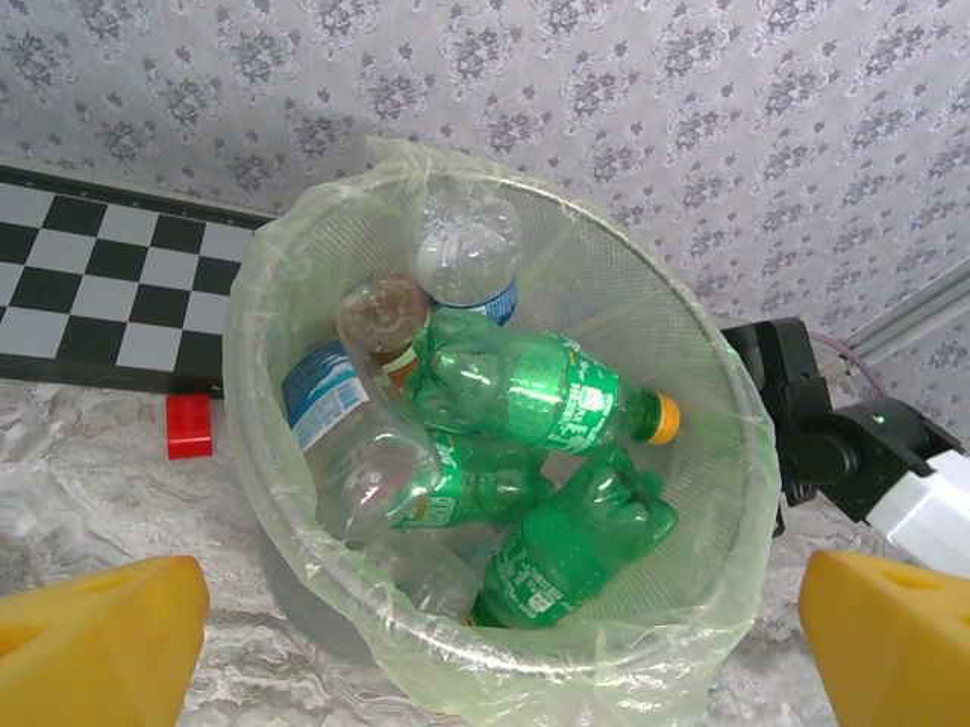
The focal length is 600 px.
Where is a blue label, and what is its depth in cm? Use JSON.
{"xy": [322, 388], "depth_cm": 28.0}
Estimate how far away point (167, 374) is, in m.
0.46
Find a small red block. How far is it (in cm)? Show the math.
Position in the image: (190, 426)
Endpoints: (189, 394), (189, 458)
Size in pixels = 458 - 394 = 64 px
Real size ~ 5.1 cm
Depth = focal length * real size / size in pixels = 600 * 5.1 / 64 = 47.8 cm
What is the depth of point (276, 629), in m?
0.44
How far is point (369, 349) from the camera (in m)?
0.35
